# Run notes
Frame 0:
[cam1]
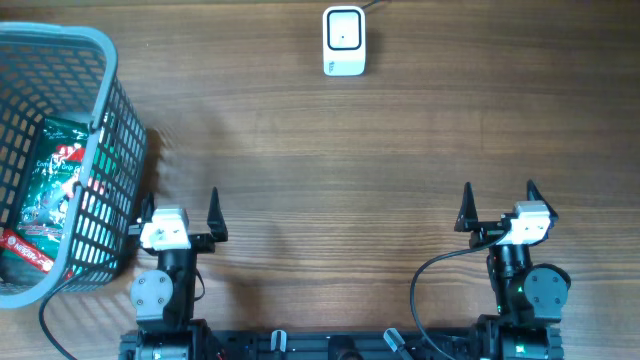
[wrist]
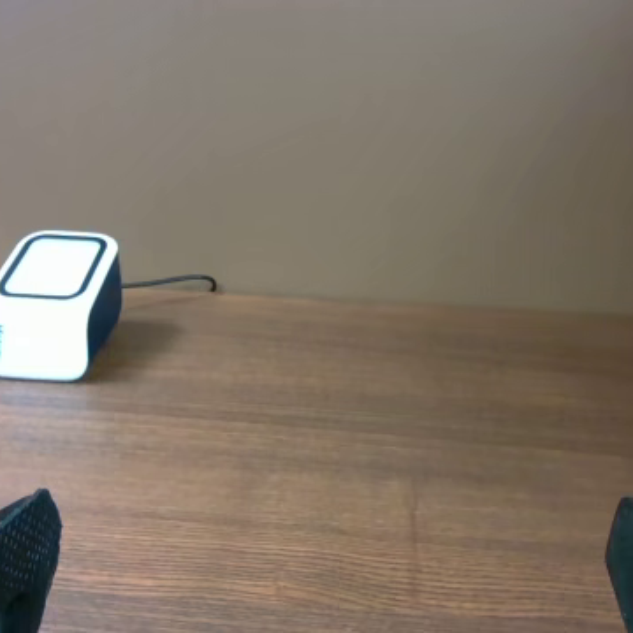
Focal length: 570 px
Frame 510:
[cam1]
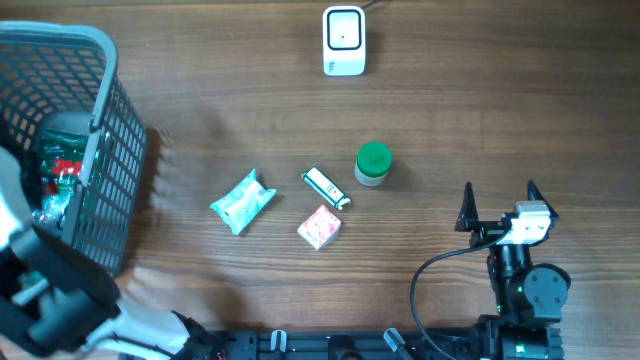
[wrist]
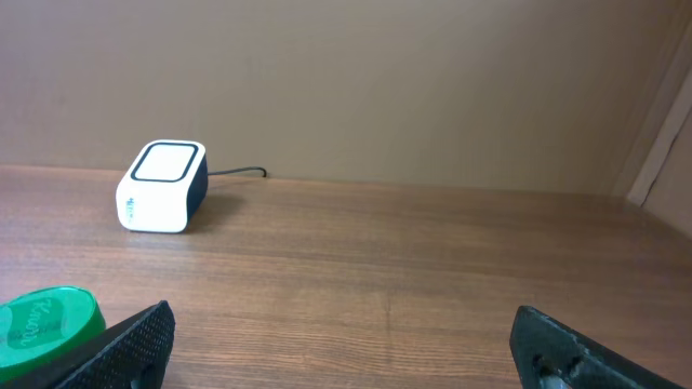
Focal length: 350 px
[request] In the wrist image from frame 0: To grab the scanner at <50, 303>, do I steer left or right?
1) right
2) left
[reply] 2
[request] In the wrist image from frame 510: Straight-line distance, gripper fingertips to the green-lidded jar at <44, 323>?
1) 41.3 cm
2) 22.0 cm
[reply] 2
